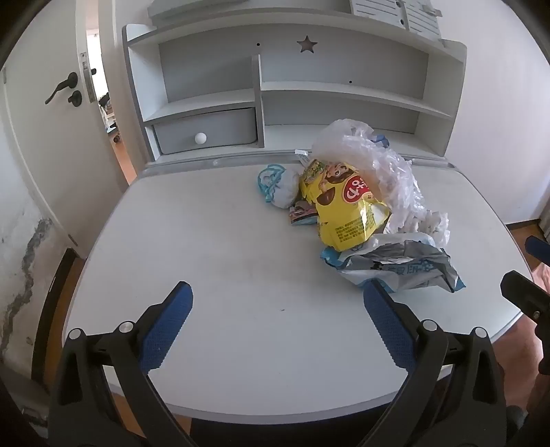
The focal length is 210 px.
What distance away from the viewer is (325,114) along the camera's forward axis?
0.504 metres

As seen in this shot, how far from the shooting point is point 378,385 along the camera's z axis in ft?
0.424

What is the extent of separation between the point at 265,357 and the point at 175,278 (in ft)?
0.432

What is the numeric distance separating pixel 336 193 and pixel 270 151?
0.236 metres

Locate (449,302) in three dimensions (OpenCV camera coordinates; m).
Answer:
(0.205, 0.094, 0.173)

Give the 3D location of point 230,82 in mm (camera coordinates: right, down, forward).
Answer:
(-113, -348, 433)

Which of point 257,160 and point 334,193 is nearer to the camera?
point 334,193

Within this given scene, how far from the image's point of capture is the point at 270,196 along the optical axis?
0.932 feet

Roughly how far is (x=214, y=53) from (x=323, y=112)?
32.4 cm

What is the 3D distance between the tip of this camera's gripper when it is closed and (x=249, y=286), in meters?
0.089

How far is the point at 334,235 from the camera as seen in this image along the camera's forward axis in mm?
201

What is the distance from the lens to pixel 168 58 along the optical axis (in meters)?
0.359

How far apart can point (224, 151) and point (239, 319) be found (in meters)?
0.345

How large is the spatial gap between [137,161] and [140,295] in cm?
56.8

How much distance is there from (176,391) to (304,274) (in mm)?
179

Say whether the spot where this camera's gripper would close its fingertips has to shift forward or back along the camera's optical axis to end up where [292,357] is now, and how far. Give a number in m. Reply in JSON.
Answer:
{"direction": "forward", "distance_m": 0.028}

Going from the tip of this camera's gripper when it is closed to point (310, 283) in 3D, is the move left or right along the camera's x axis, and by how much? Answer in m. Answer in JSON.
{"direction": "right", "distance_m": 0.036}

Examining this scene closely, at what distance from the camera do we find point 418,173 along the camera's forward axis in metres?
0.363

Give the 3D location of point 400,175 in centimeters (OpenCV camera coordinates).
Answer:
(13.5, -5.1, 19.6)

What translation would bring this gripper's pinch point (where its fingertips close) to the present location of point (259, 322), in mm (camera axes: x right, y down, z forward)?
(-15, 59, 52)

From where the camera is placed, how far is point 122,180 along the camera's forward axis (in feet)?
1.820

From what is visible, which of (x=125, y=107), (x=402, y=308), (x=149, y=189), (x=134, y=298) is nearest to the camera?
(x=402, y=308)

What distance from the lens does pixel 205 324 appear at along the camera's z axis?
181 mm

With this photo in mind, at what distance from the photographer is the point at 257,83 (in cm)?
32.6

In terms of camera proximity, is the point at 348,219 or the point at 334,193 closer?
the point at 348,219

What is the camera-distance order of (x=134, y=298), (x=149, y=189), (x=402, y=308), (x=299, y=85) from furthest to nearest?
(x=299, y=85)
(x=149, y=189)
(x=134, y=298)
(x=402, y=308)
